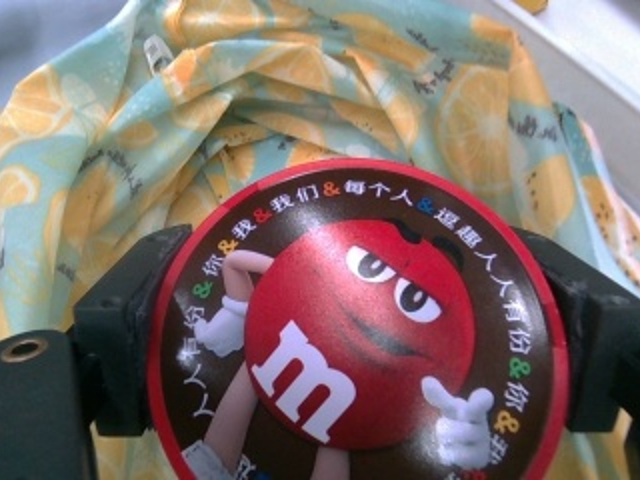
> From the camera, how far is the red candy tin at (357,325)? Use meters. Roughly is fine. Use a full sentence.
The z-distance from the camera to the red candy tin at (357,325) is 0.07m.
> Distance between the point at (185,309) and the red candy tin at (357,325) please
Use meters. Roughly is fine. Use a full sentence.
Between the point at (185,309) and the red candy tin at (357,325), the distance is 0.03m.
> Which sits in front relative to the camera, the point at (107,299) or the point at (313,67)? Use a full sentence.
In the comparison between the point at (107,299) and the point at (313,67), the closer to the camera is the point at (107,299).
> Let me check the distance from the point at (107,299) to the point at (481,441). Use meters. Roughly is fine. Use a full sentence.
distance from the point at (107,299) to the point at (481,441) is roughly 0.06m
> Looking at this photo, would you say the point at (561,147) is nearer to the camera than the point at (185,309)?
No
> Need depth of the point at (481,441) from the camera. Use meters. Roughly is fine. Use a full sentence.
In camera coordinates, the point at (481,441) has a depth of 0.07m.
